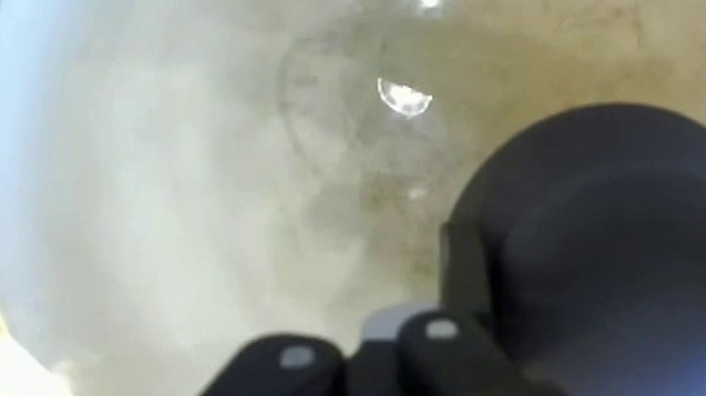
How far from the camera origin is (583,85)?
260mm

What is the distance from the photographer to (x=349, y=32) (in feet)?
0.849

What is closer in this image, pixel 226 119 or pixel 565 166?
pixel 565 166

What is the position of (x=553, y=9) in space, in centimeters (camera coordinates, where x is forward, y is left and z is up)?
(25.5, -5.6, 5.2)

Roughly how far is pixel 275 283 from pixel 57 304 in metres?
0.060

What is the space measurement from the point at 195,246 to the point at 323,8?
7.6 cm

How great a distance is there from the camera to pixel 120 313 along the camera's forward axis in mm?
261

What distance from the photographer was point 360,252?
0.277 meters

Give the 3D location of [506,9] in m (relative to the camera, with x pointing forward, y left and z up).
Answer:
(0.255, -0.043, 0.052)

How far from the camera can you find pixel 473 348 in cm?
12.0

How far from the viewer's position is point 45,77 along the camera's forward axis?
9.08 inches

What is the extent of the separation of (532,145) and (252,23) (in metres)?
0.114

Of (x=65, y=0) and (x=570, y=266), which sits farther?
(x=65, y=0)

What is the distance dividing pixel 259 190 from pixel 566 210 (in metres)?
0.136

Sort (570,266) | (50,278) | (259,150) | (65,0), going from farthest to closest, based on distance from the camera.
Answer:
(259,150), (50,278), (65,0), (570,266)

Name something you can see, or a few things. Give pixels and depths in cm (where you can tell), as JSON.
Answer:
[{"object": "black knob", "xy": [627, 293], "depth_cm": 14.8}, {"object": "glass lid", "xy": [219, 153]}]

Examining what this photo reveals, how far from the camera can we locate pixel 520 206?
0.155m

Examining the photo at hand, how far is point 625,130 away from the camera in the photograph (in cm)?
16.0
